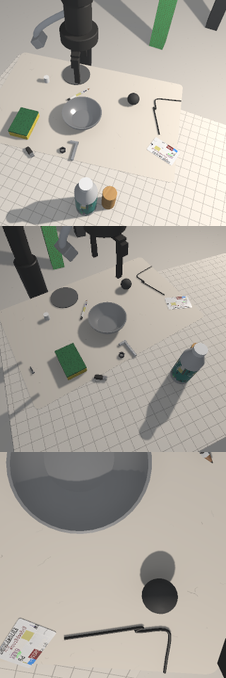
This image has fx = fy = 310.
Can you tell how far the point at (169, 473) is from the camera?
1) 14.7 centimeters
2) 30.0 centimeters
2
With the bowl at pixel (79, 462) as zero, what's the depth of the card at pixel (24, 643)?
1) 43.8 centimeters
2) 8.0 centimeters
3) 24.9 centimeters
4) 14.1 centimeters
4
Is the ball at pixel (160, 596) less than 10 centimeters from the camera?
1) No
2) Yes
1
Depth estimate for the point at (167, 621), please.
1) 41.9 centimeters
2) 80.3 centimeters
1
the point at (61, 548) vs the point at (97, 623), which is further away
1) the point at (97, 623)
2) the point at (61, 548)
1
The point at (113, 539) vs the point at (80, 456), which is nearer the lens?
1) the point at (113, 539)
2) the point at (80, 456)
2
